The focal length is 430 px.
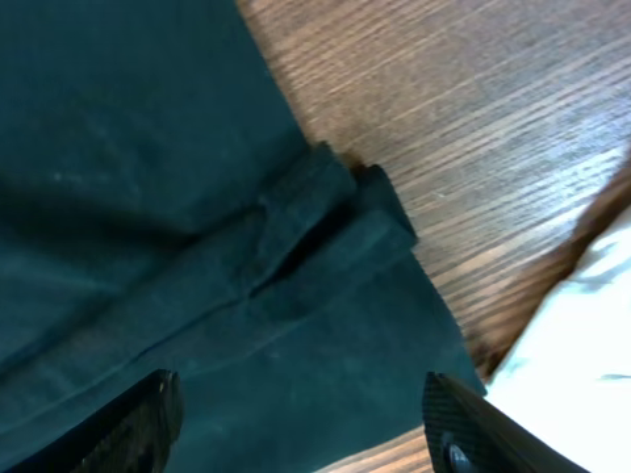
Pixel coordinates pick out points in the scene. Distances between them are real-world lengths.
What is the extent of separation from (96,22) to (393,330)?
0.442ft

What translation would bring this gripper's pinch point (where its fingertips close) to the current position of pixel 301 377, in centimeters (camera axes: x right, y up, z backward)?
(-0.2, -1.9, -6.8)

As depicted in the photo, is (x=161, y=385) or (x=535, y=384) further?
(x=535, y=384)

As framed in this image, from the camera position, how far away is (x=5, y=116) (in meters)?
0.12

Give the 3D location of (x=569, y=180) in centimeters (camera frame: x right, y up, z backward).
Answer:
(8.2, 1.8, -13.9)

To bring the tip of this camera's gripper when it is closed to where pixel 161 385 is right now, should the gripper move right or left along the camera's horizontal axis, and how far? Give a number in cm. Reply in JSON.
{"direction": "left", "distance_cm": 2.8}

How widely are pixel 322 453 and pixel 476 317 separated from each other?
3.39 inches

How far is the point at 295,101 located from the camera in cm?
12.7

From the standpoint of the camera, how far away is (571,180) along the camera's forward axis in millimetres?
139

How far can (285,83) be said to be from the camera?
0.12 metres

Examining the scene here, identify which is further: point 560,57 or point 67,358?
point 67,358

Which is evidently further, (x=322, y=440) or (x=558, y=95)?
(x=322, y=440)

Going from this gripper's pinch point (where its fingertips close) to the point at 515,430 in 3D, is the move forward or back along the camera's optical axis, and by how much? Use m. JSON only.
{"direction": "back", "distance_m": 0.028}

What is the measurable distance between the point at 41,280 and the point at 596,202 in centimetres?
19.1

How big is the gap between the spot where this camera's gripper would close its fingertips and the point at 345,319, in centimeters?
6.0

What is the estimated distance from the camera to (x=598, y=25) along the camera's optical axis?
0.12m

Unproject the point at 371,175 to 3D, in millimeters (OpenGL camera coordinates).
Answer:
(17, 19, -135)

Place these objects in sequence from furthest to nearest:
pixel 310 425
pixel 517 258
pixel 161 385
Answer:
pixel 310 425, pixel 517 258, pixel 161 385

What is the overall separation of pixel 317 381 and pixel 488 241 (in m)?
0.08

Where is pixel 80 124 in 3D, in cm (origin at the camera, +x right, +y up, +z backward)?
(-7.2, 3.4, -12.7)

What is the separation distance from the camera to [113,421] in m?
0.07

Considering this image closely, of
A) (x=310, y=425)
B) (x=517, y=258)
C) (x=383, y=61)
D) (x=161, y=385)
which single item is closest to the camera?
(x=161, y=385)

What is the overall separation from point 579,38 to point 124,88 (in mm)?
132

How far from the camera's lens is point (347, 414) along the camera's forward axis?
170 millimetres

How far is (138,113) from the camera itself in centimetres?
12.6

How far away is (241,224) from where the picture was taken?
14.0cm

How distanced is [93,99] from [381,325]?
0.12 meters
